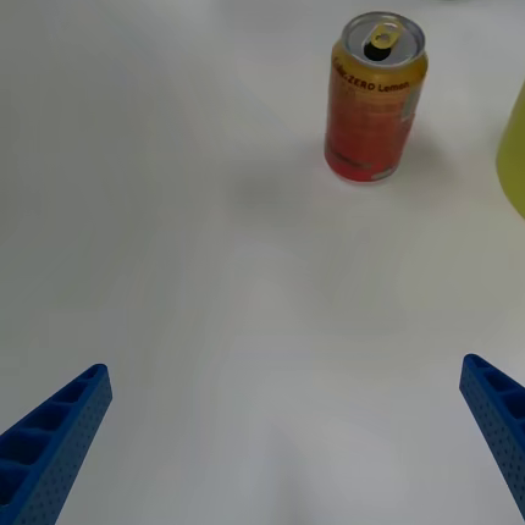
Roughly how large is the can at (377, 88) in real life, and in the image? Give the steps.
True size ≈ 12.8 cm
Opposite edges: (370, 181), (383, 13)
Size in pixels = √((383 − 370)² + (181 − 13)²) = 169 px
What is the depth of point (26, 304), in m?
0.343
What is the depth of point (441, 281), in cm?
36.4
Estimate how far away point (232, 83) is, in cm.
46.5
